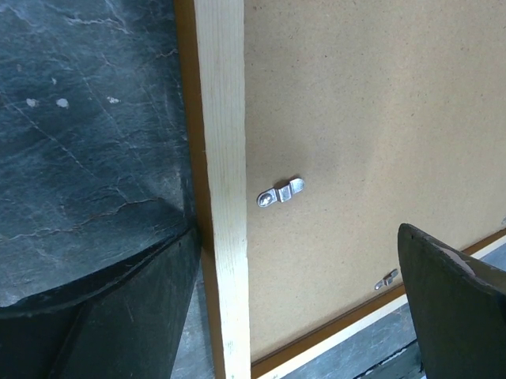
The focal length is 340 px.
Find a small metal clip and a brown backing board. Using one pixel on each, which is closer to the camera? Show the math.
Small metal clip: pixel (274, 195), depth ≈ 15.9 cm
Brown backing board: pixel (418, 99), depth ≈ 18.6 cm
Comparison: 15.9 < 18.6
Closer to the camera: small metal clip
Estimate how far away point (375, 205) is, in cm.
21.5
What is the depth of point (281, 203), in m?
0.165
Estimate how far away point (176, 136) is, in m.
0.126
